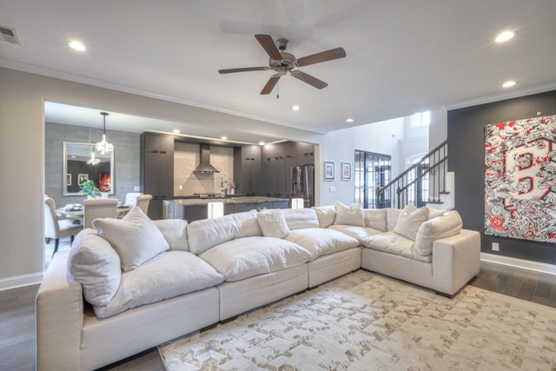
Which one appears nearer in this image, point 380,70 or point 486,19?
point 486,19

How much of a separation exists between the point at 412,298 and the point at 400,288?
0.81 feet

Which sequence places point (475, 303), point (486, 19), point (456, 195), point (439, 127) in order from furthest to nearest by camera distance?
point (439, 127) → point (456, 195) → point (475, 303) → point (486, 19)

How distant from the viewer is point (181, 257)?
2309 millimetres

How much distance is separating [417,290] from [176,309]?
2644 mm

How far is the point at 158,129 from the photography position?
20.7 ft

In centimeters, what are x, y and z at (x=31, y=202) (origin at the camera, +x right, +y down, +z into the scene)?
(-309, 21, 308)

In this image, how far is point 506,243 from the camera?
3.90 metres

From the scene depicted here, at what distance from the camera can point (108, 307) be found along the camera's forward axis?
1648 millimetres

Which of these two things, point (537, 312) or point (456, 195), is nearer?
point (537, 312)

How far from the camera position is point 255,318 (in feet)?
7.51

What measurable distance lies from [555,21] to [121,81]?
479cm

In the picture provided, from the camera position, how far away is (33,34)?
2373 millimetres

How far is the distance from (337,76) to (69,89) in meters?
3.58

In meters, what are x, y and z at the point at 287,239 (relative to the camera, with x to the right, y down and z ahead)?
(0.12, 0.71, 3.26)

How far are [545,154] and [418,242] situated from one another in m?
2.51

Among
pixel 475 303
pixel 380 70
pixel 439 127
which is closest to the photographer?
pixel 475 303

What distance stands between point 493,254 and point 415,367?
3.50 meters

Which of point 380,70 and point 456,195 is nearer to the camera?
point 380,70

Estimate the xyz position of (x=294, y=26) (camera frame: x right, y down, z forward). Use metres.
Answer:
(0.15, -1.44, 2.23)

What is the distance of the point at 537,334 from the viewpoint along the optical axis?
6.78ft

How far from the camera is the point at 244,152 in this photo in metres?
8.28

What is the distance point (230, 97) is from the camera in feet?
13.4
